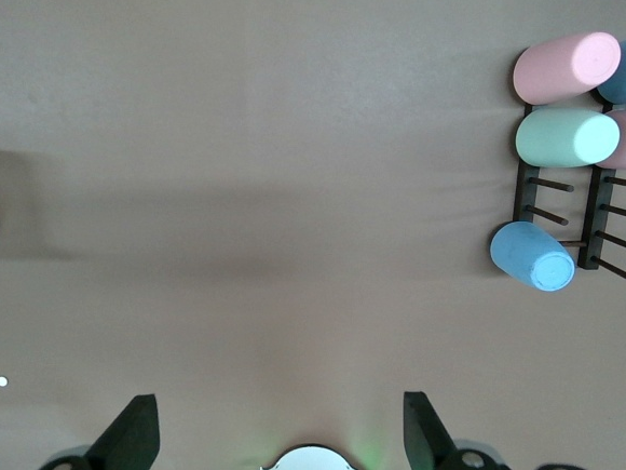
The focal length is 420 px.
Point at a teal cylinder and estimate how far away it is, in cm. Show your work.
Position in the image: (557, 137)
Edges: (516, 137), (618, 137)
Size in the image = 618 − 516 = 102 px
True size ≈ 12.3 cm
Distance = focal length × true size ÷ size in the image = 420 × 12.3 ÷ 102 = 50.6 cm
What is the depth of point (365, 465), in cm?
75.1
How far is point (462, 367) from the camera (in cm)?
68.8
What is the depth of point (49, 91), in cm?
57.6
